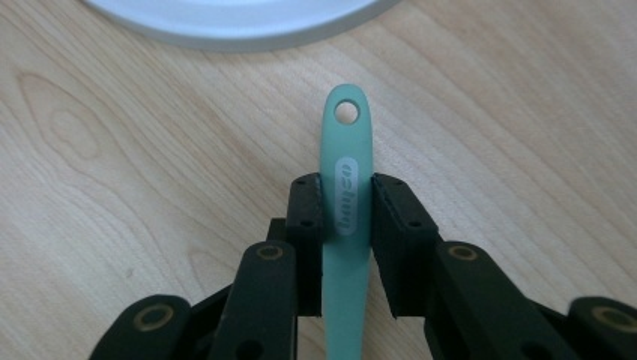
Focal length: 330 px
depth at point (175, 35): 4.7 in.
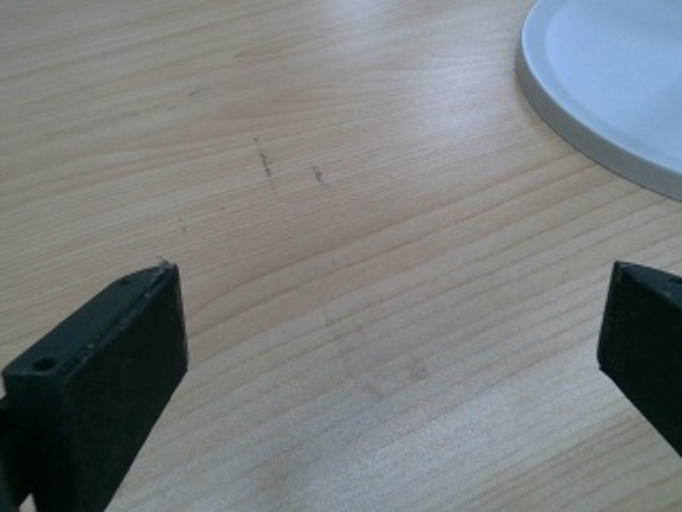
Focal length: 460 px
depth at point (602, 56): 9.2 in.
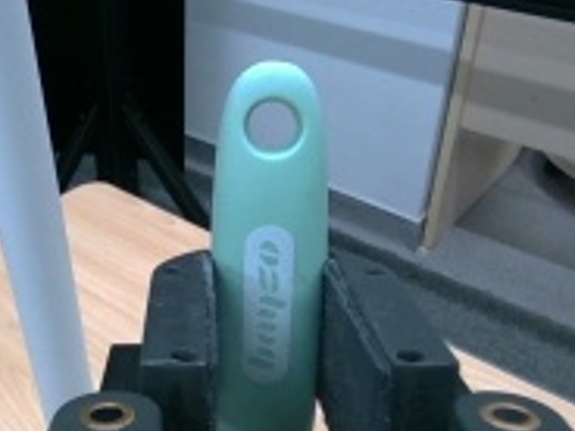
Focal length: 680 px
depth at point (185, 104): 76.4 in.
